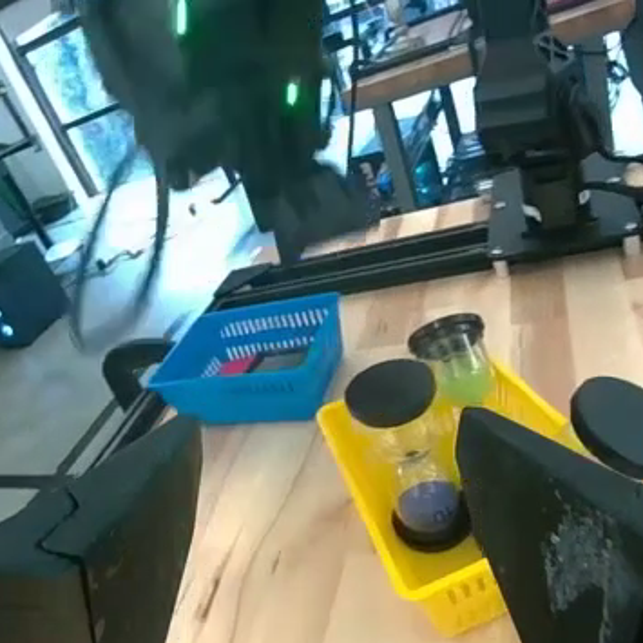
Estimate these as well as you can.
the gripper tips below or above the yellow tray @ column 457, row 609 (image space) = Above
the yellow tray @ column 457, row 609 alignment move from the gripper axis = Right by 6.9 centimetres; down by 15.5 centimetres
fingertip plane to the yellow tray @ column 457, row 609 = 11.1 centimetres
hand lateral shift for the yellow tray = Right by 6.9 centimetres
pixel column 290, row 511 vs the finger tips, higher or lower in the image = Lower
